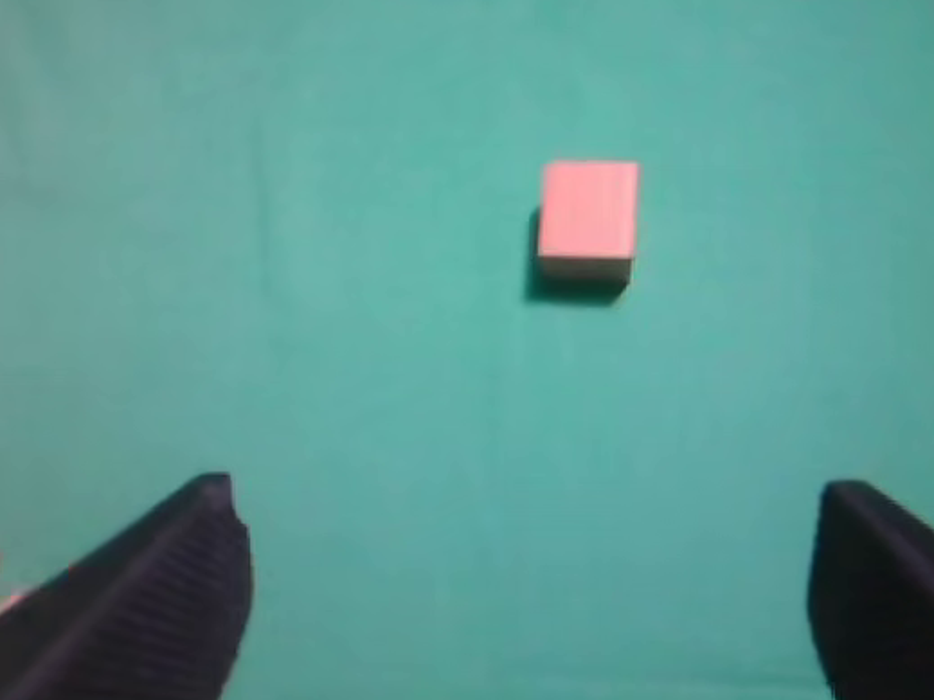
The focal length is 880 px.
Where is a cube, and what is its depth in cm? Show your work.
Position in the image: (587, 236)
Opposite edges: (541, 216), (634, 223)
Apparent size = sqrt((634 - 541)^2 + (223 - 216)^2) = 93 px
Physical size: about 3.0 cm
Distance = focal length * physical size / apparent size = 880 * 3.0 / 93 = 28.4 cm
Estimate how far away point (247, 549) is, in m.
0.118
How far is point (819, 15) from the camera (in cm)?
32.0
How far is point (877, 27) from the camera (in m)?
0.317
